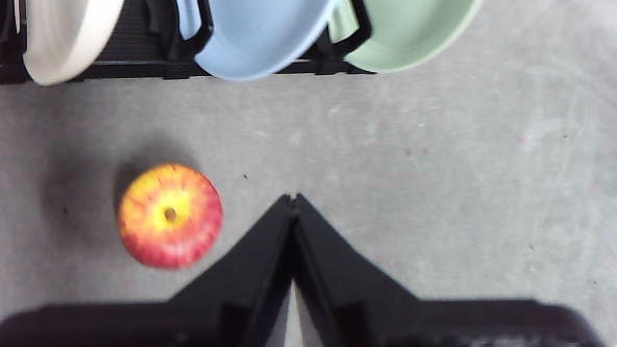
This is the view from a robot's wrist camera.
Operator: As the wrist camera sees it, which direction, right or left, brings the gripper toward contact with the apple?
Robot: left
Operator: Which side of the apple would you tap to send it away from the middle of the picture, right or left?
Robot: right
